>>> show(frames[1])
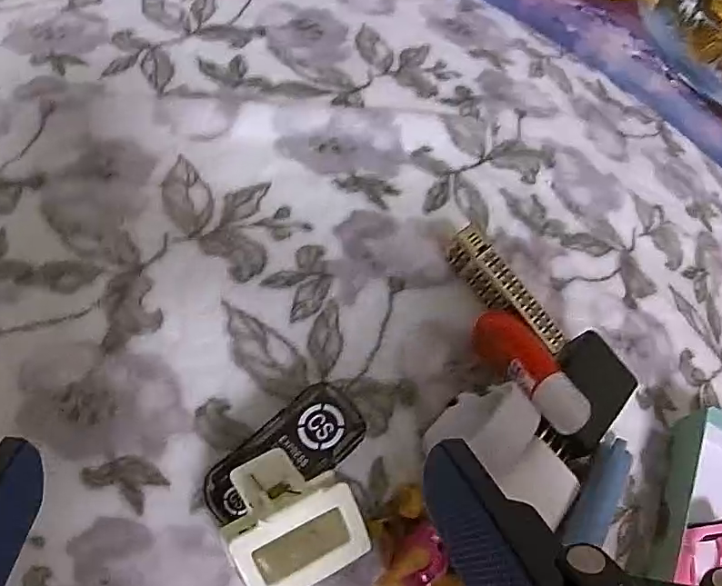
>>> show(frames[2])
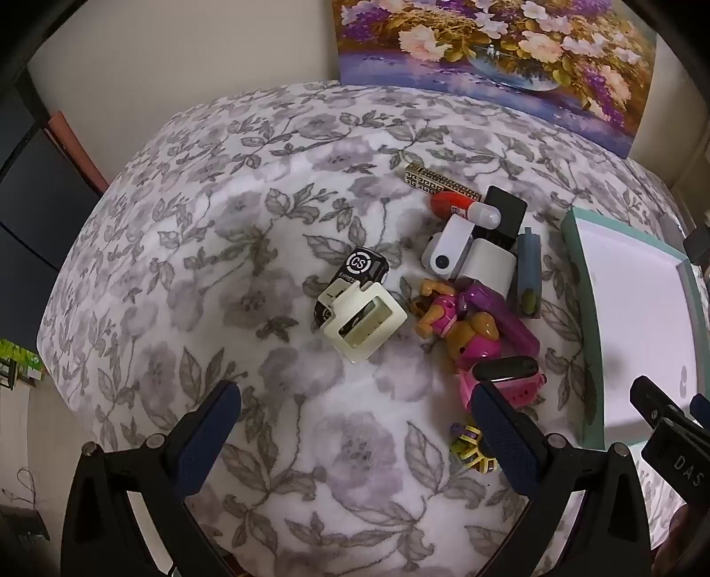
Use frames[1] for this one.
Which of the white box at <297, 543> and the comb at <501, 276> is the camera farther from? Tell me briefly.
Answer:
Looks like the comb.
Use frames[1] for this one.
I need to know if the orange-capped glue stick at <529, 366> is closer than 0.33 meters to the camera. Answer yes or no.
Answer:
yes
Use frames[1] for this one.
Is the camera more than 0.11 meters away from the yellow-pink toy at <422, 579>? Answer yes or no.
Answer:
yes
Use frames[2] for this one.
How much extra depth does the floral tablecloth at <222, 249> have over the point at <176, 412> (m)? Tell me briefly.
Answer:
The floral tablecloth at <222, 249> is 0.063 meters farther back.
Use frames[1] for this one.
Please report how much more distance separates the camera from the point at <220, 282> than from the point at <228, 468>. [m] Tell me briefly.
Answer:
Roughly 0.051 meters.
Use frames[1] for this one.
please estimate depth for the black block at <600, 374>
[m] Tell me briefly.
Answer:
Close to 0.267 meters.
